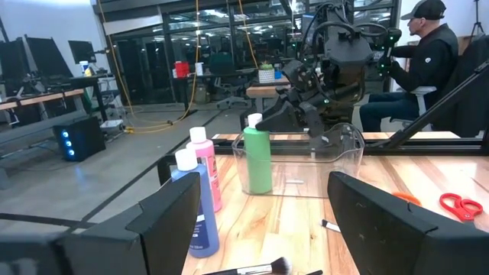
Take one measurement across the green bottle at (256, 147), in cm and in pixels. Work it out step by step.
Physical size ≈ 16.3 cm
Opposite edges: (254, 114), (261, 193)
Apparent size = sqrt((261 - 254)^2 + (193 - 114)^2) = 79 px
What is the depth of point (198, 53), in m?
4.455
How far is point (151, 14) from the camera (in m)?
4.708
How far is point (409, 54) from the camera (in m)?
1.754
